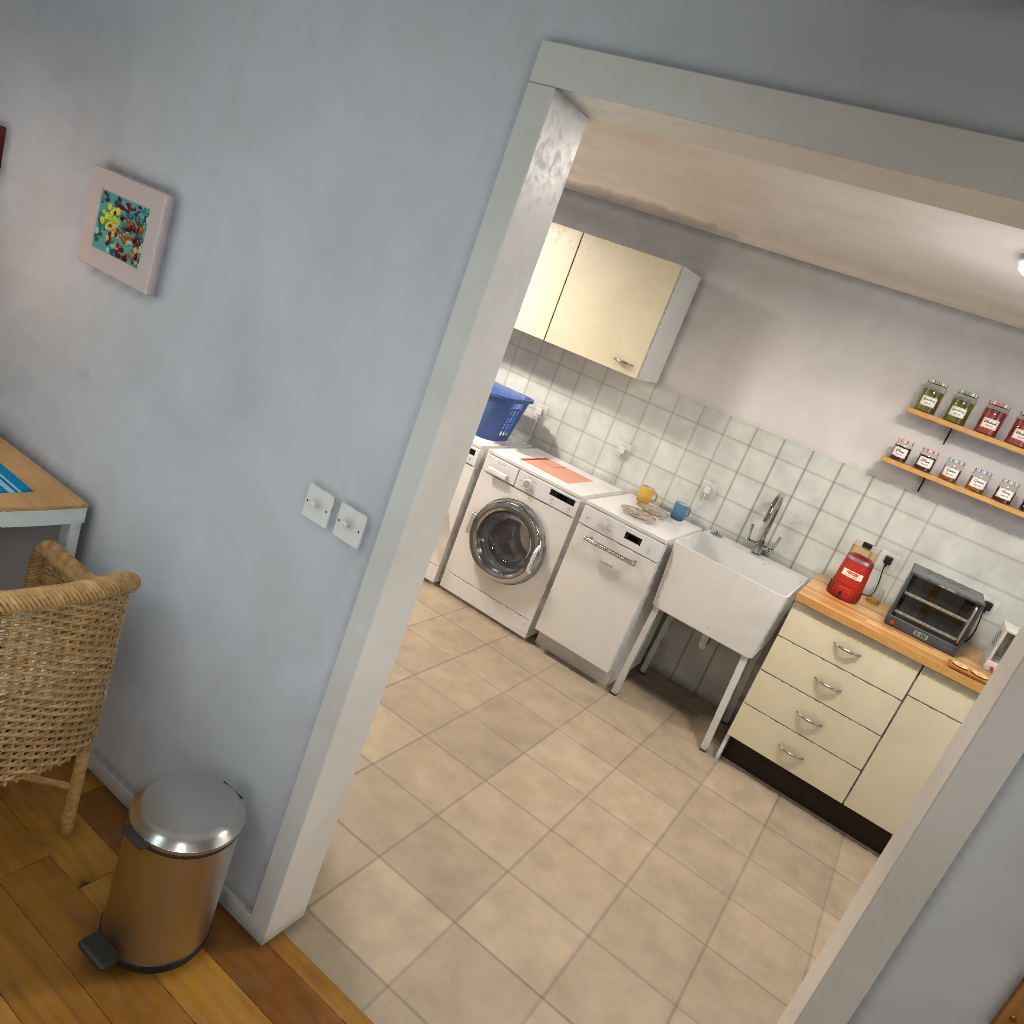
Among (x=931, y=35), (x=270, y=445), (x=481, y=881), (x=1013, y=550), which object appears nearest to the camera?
(x=931, y=35)

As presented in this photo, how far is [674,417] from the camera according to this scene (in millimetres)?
4143

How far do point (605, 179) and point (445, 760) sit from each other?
270.0cm

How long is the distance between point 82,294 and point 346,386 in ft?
3.229

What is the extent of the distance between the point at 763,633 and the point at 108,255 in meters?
2.878

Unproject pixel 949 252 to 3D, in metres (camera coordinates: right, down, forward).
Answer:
(1.438, -0.853, 2.506)

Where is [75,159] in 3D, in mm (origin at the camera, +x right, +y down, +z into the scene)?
(-1175, -949, 2052)

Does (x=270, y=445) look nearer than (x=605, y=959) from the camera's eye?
Yes

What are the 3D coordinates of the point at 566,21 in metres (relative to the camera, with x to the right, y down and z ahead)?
(0.095, -0.855, 1.328)

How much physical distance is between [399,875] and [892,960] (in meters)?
1.473

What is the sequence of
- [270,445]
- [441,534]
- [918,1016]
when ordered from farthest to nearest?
[441,534], [270,445], [918,1016]

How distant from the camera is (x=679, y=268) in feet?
12.297

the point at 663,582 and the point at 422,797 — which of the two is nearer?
the point at 422,797

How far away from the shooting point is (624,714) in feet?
12.080

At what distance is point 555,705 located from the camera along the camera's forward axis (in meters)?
3.525

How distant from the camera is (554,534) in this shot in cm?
389.7

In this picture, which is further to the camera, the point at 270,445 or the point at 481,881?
the point at 481,881

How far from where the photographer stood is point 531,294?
416.2cm

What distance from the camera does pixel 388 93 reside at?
1527 mm

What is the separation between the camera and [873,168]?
1.115 meters

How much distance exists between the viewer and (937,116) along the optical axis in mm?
1066

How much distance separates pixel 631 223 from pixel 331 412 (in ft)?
10.030

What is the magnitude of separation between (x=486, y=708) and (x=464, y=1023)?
4.779 ft
